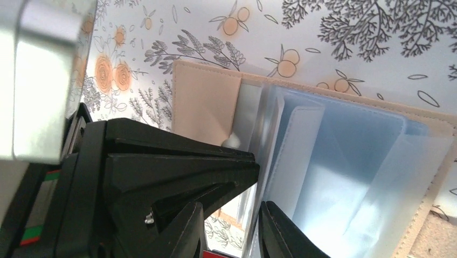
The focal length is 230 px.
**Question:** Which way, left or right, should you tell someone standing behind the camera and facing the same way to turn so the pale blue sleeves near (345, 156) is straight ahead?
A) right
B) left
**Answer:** A) right

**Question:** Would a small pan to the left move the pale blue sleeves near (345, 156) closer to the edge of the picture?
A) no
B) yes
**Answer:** B) yes

